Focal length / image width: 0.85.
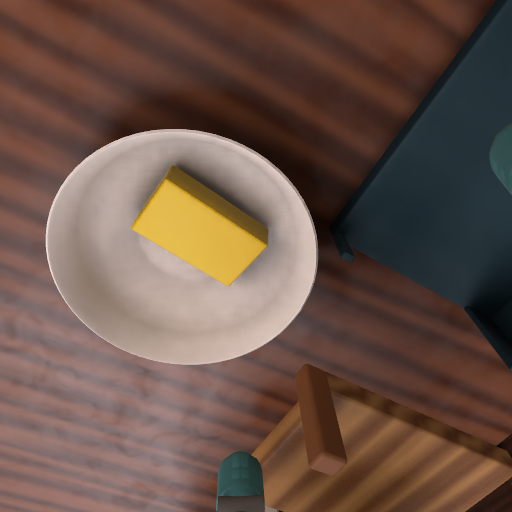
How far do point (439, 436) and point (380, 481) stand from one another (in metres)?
0.047

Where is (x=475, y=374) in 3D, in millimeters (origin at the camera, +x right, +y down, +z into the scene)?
(214, 116, 427)

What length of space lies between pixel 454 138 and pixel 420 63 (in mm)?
55

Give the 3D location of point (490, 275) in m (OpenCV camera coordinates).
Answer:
(0.189, 0.016, 0.352)

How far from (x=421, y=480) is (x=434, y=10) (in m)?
0.286

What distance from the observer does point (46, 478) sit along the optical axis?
0.481 meters

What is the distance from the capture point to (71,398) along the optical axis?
0.423 m

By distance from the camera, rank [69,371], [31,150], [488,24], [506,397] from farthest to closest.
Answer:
[506,397], [69,371], [31,150], [488,24]

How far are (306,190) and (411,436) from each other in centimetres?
17.8

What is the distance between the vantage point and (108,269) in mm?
334

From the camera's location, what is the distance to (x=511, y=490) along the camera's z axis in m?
1.617

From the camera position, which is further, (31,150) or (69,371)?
(69,371)

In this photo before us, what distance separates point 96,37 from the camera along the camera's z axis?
27.2 centimetres

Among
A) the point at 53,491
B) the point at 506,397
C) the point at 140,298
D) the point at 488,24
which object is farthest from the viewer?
the point at 53,491

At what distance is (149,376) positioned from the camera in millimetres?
413

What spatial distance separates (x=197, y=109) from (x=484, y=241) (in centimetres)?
23.6

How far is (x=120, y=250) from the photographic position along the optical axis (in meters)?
0.332

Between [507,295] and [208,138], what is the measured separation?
0.278m

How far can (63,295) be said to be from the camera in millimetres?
302

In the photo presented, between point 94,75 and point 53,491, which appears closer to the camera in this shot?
point 94,75

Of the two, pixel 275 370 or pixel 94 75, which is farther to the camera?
pixel 275 370

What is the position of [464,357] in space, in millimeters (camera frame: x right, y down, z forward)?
(198, 96, 415)

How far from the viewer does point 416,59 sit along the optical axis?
28.5 cm
